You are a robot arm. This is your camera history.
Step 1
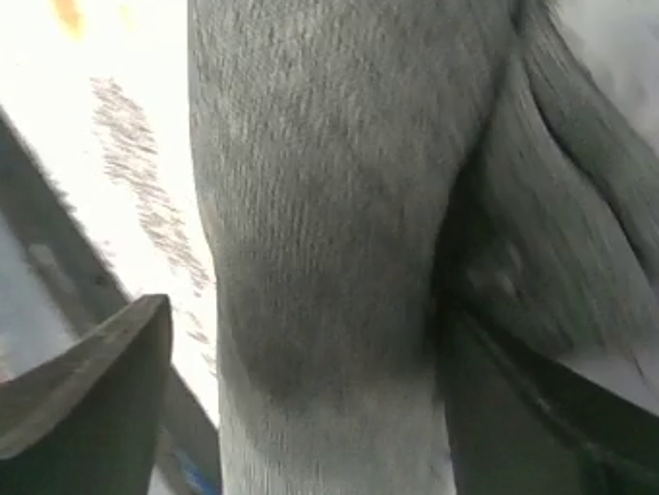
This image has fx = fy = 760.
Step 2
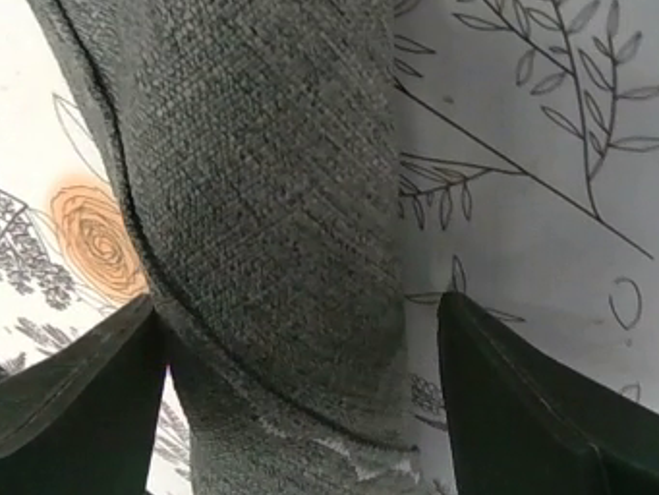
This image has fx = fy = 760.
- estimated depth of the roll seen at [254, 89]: 10.8 cm.
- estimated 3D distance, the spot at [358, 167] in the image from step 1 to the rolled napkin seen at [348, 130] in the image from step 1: 0.6 cm.
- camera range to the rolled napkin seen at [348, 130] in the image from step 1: 10.8 cm.
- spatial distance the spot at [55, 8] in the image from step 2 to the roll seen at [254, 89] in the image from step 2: 3.6 cm.
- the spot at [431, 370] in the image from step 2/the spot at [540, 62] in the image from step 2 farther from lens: The spot at [431, 370] in the image from step 2.
